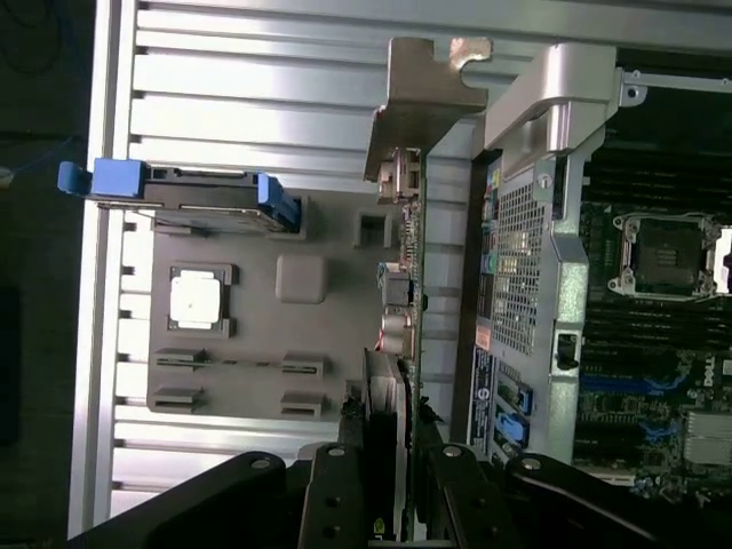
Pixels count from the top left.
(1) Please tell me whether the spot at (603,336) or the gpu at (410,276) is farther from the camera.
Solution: the spot at (603,336)
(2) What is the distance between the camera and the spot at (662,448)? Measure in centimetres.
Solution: 40.4 centimetres
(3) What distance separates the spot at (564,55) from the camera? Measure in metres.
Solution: 0.243 metres
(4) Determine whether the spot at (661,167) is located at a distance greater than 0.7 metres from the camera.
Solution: no
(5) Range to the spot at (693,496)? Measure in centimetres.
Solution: 40.6 centimetres
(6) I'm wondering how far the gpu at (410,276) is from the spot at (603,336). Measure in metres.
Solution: 0.327 metres
